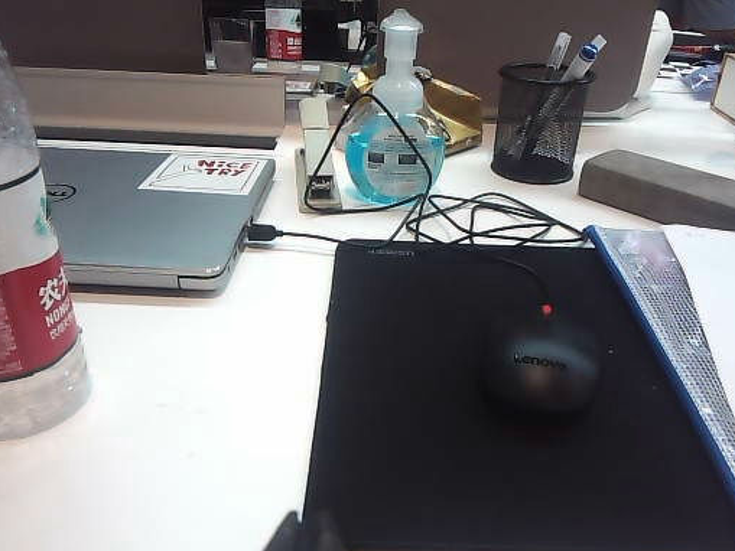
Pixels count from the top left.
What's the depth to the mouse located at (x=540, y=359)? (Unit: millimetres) 332 millimetres.
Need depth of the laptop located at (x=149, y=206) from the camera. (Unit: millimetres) 512 millimetres.
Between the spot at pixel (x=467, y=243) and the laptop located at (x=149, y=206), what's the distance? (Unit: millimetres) 251 millimetres.
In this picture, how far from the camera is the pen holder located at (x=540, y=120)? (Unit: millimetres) 630 millimetres.
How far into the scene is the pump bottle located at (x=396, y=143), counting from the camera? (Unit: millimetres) 556 millimetres.
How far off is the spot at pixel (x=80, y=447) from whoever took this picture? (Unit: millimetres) 315 millimetres.
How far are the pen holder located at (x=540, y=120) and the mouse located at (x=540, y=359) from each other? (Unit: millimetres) 363 millimetres.
